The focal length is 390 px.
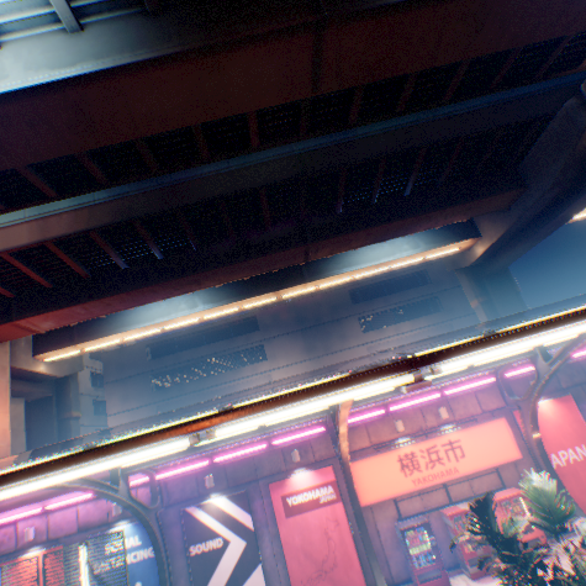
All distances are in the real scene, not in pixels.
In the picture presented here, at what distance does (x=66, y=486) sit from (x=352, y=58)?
1240cm

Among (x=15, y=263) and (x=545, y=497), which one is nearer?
(x=545, y=497)

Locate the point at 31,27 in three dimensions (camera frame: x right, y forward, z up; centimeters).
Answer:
(-566, 801, 573)

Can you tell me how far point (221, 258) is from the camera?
18513 mm

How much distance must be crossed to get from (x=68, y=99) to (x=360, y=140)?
454 inches

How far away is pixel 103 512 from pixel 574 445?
18915 millimetres

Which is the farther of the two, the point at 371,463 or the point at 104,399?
the point at 104,399

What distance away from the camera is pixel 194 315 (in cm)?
2365

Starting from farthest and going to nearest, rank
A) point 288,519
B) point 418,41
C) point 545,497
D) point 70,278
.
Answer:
point 70,278 > point 288,519 > point 545,497 > point 418,41

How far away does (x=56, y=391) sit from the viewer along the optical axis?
26.5m

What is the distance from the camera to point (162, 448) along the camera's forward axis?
12.9 ft

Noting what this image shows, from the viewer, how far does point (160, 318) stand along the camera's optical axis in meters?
23.2

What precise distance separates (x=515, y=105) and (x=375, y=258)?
10.5 meters

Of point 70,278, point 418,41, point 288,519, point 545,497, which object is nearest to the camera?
point 418,41

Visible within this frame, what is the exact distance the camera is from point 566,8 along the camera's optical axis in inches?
381

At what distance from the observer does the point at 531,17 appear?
9.65 meters

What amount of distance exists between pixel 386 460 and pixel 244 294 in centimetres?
1194

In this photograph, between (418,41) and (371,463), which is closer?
(418,41)

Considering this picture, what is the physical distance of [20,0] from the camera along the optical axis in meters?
7.39

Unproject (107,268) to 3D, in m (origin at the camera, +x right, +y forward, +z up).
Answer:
(-8.82, 18.40, 1.21)

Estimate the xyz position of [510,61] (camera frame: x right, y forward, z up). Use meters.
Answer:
(7.14, 12.88, 7.69)

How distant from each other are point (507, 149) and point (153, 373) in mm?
33803

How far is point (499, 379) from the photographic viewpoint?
1635 cm
